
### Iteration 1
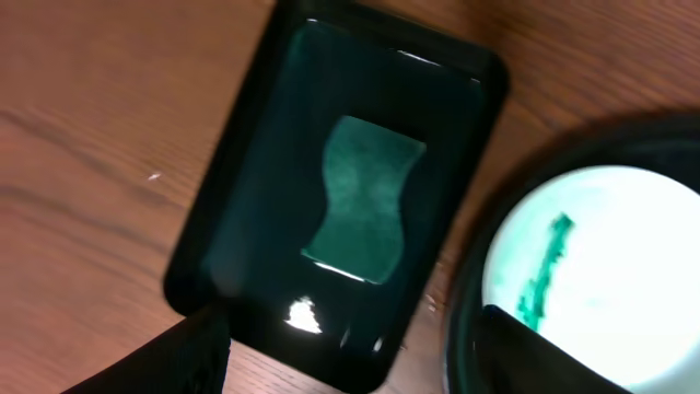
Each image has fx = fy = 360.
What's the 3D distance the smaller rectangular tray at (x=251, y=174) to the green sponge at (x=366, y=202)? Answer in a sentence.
Between the smaller rectangular tray at (x=251, y=174) and the green sponge at (x=366, y=202), the distance is 106 millimetres.
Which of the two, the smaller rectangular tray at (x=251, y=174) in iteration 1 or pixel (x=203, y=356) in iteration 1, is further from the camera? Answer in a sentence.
Between pixel (x=203, y=356) in iteration 1 and the smaller rectangular tray at (x=251, y=174) in iteration 1, the one that lies farther from the camera is the smaller rectangular tray at (x=251, y=174) in iteration 1.

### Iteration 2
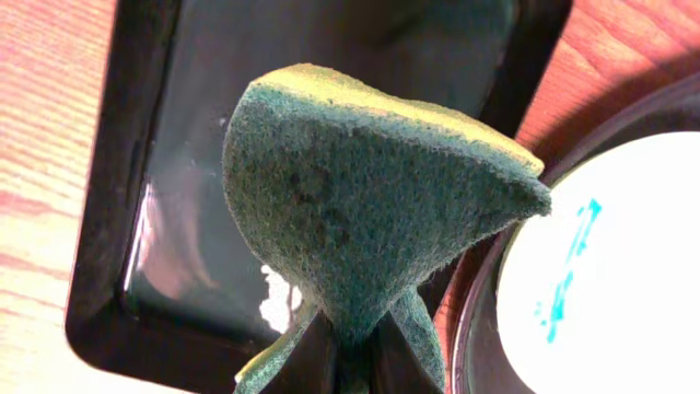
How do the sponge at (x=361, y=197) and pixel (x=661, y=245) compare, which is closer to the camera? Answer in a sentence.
Of pixel (x=661, y=245) and the sponge at (x=361, y=197), the one nearer the lens is the sponge at (x=361, y=197).
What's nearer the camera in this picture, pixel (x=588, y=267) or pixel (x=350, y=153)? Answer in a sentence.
Between pixel (x=588, y=267) and pixel (x=350, y=153), the one closer to the camera is pixel (x=350, y=153).
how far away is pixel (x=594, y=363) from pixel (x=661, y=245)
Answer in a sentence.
Measured in 3D, the distance from pixel (x=661, y=245) to pixel (x=594, y=363) is 92 millimetres.
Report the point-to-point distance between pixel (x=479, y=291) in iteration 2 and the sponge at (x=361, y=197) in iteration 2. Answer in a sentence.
From pixel (x=479, y=291) in iteration 2 to the sponge at (x=361, y=197) in iteration 2 it is 177 millimetres.

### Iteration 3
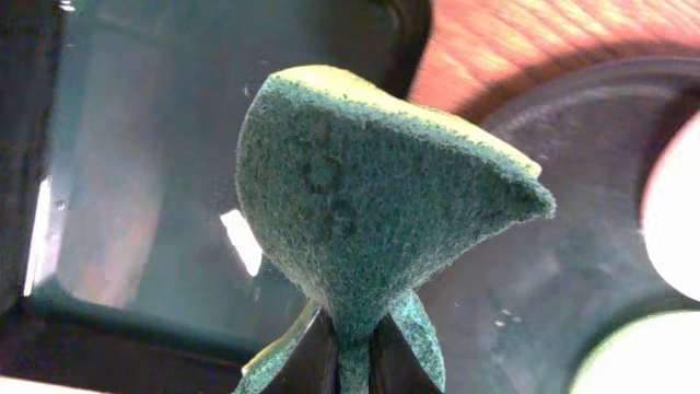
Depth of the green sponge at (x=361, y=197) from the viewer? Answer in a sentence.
The photo places the green sponge at (x=361, y=197) at a depth of 73 millimetres.
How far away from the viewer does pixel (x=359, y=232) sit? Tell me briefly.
The camera is separated from pixel (x=359, y=232) by 75 millimetres.
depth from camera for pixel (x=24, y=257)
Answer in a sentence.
Relative to the camera, pixel (x=24, y=257) sits at a depth of 218 millimetres.

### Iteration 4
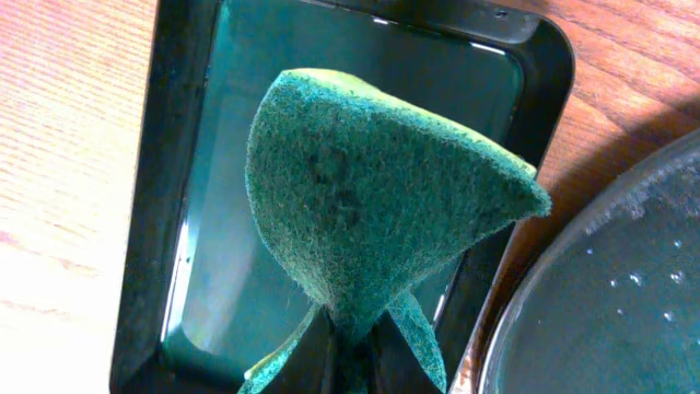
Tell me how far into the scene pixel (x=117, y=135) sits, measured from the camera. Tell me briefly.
Pixel (x=117, y=135) lies at roughly 224 millimetres from the camera.
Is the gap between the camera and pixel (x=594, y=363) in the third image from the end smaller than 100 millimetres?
no
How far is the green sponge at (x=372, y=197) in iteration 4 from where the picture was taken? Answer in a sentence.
The distance between the lens and the green sponge at (x=372, y=197) in iteration 4 is 71 millimetres.
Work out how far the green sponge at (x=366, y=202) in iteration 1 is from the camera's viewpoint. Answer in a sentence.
Measured from the camera, the green sponge at (x=366, y=202) in iteration 1 is 276 millimetres away.
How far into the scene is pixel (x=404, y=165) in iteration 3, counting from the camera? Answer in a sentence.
The distance from the camera to pixel (x=404, y=165) in iteration 3 is 72 millimetres.
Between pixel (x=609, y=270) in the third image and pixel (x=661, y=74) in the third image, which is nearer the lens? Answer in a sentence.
Of pixel (x=661, y=74) in the third image and pixel (x=609, y=270) in the third image, nearest the camera position is pixel (x=661, y=74) in the third image.
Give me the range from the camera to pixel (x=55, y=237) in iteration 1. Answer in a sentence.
From the lens, pixel (x=55, y=237) in iteration 1 is about 323 millimetres away.
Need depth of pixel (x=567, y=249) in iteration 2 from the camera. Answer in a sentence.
Looking through the camera, pixel (x=567, y=249) in iteration 2 is about 223 millimetres away.
